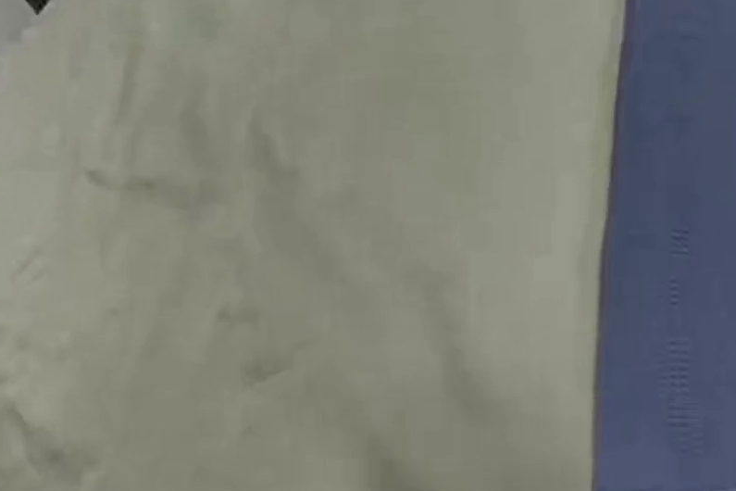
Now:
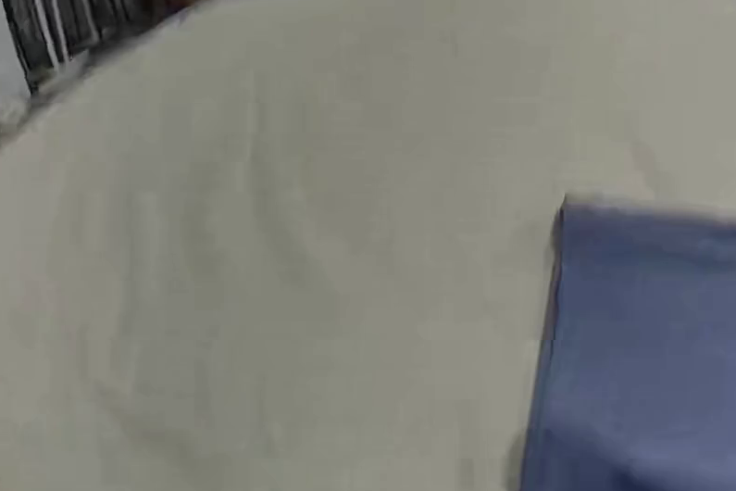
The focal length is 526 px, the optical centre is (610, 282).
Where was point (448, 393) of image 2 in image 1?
[502, 34]
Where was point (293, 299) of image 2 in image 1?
[310, 1]
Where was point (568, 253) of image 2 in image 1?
out of view
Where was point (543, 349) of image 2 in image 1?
out of view
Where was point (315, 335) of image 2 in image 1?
[335, 23]
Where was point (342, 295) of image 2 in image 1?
out of view
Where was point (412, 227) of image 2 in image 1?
out of view
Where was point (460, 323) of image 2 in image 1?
out of view
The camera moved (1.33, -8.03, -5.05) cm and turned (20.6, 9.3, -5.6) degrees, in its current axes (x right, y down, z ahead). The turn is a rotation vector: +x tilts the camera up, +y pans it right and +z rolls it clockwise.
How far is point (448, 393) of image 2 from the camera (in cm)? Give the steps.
Same point in image 1: (502, 34)
Lens distortion: too large to triangulate
Depth by eye ≈ 23.6 cm
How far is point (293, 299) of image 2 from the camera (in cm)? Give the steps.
Same point in image 1: (310, 1)
Lens distortion: too large to triangulate
Depth by eye ≈ 25.8 cm
